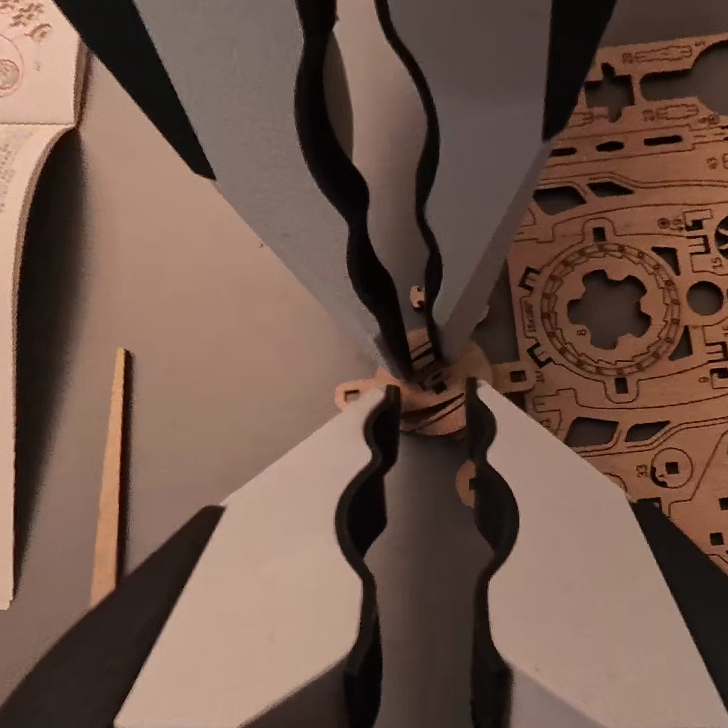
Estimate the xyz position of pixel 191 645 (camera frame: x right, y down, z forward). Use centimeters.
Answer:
(-2.0, 3.5, 7.2)

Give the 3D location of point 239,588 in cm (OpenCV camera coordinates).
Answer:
(-1.6, 3.1, 8.0)

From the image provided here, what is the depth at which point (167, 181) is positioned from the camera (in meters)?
0.206

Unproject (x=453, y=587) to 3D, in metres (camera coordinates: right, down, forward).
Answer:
(0.025, 0.063, 0.158)

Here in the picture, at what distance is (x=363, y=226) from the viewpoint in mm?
130

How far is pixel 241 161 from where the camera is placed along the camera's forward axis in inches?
4.67

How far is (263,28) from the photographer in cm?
10.4

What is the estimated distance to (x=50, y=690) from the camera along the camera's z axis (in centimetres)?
6.9

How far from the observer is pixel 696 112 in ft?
0.593

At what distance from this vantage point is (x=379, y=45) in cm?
20.7

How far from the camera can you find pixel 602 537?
8.2 cm

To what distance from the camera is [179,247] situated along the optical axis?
19.9cm
